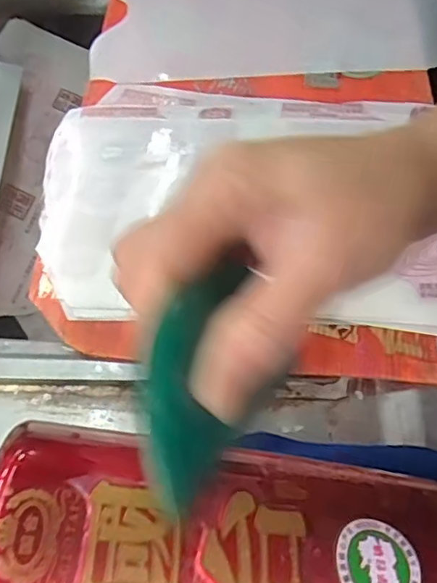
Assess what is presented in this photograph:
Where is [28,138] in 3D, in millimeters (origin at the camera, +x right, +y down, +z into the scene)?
(-170, -137, 489)

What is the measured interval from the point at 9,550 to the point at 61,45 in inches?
19.80

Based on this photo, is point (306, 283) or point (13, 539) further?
point (306, 283)

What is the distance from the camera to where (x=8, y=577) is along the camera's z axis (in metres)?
0.146

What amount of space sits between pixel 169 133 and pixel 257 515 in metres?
0.304

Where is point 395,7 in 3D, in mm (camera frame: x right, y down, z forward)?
(163, -263, 513)

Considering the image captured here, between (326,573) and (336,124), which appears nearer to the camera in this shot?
(326,573)

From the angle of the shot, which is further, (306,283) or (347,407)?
(347,407)

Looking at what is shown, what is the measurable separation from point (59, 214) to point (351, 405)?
0.218 metres

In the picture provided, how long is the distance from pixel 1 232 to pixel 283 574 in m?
0.366

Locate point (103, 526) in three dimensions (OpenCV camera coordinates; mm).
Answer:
(-32, 65, 157)

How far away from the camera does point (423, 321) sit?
0.324 meters

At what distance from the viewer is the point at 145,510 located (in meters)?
0.163

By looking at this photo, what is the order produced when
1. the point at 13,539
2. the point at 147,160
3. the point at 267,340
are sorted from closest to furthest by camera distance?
the point at 13,539 < the point at 267,340 < the point at 147,160

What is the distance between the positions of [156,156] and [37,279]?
12.2cm

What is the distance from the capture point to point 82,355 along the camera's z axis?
0.323 m

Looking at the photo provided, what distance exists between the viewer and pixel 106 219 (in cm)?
36.5

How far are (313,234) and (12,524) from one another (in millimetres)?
122

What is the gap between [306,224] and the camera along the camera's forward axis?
0.181 m

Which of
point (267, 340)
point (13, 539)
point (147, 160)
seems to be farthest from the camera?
point (147, 160)

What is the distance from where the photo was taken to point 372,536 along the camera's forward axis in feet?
0.586

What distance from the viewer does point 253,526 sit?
169mm

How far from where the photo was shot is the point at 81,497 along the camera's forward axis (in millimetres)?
161
